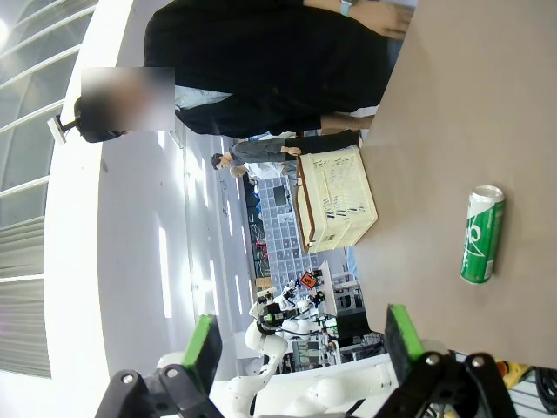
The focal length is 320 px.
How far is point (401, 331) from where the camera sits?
11.2cm

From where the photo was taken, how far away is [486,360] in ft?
0.263

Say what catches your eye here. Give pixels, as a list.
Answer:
- basket (335, 200)
- can (480, 233)

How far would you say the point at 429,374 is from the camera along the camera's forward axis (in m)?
0.083

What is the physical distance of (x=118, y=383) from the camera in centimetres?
8.4

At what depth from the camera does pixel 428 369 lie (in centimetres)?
8.5

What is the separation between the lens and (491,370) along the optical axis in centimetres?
7.6

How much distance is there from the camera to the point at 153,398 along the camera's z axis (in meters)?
0.087

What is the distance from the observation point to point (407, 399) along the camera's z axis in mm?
76

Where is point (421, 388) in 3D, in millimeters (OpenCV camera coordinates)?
(45, 51, 78)

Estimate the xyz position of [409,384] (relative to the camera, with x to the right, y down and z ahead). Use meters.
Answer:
(0.042, 0.050, 0.081)
